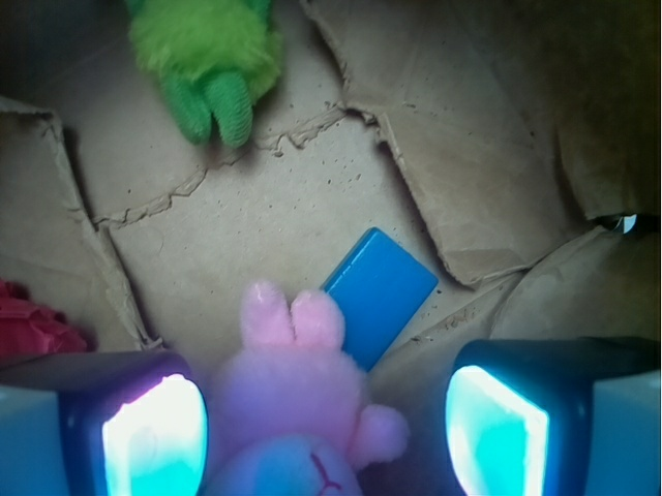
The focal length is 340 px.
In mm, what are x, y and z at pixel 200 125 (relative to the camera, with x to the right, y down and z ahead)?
(-35, -39, 102)

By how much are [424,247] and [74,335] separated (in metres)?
0.123

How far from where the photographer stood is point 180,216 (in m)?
0.124

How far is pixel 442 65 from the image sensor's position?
0.125 m

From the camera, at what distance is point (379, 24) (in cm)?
12.0

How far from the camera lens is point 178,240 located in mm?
123

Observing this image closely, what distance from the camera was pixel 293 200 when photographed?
0.125m

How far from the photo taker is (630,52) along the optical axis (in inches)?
3.50

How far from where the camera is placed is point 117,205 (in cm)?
12.2

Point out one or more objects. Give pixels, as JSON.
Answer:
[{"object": "pink bunny", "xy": [301, 397]}]

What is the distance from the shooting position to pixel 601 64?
0.326 ft

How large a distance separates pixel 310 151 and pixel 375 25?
51 millimetres

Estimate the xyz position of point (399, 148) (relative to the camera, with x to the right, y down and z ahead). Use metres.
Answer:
(0.030, -0.036, 0.118)

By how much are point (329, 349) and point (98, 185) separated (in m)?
0.103

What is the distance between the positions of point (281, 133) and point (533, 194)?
0.096 metres
